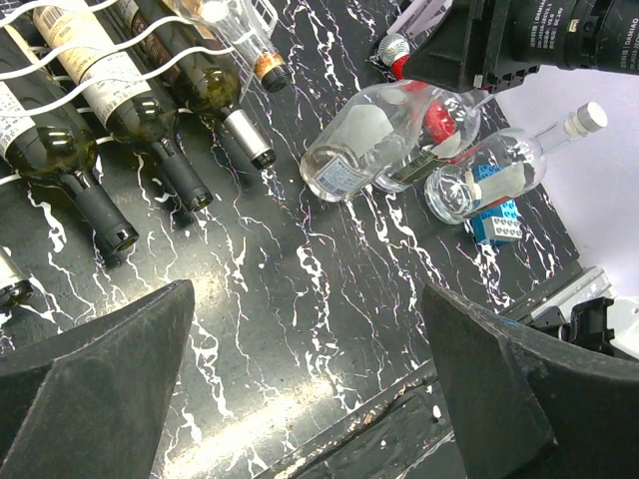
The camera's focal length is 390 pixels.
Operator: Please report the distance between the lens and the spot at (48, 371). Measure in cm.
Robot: Depth: 6.7 centimetres.
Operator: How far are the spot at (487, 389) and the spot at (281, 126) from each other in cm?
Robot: Close to 48.9 centimetres.
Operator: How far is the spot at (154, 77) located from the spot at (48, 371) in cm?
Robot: Estimated: 38.8 centimetres.
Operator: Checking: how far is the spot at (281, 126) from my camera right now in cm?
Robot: Close to 53.6 centimetres.
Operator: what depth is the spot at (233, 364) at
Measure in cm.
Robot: Depth: 40.8 centimetres.
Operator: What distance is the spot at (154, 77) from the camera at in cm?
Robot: Looks like 38.7 centimetres.
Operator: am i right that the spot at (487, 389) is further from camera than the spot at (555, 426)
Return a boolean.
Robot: True
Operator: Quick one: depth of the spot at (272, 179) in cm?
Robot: Looks like 50.3 centimetres.
